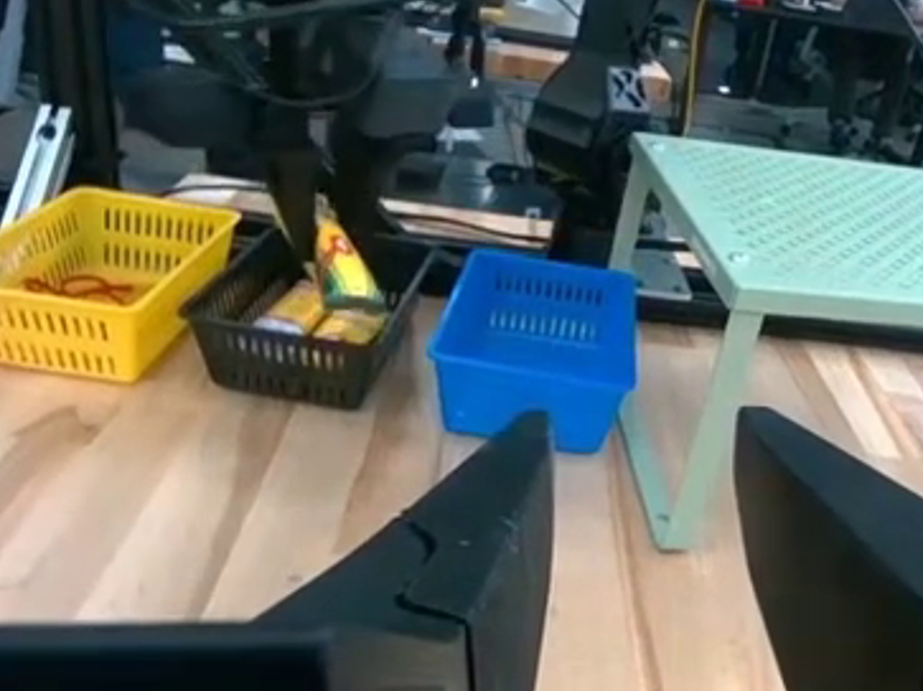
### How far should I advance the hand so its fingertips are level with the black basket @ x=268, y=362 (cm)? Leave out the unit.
32.1

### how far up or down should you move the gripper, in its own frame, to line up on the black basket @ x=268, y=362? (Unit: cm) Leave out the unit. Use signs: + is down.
12.9

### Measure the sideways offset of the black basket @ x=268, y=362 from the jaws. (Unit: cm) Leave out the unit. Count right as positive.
-18.5

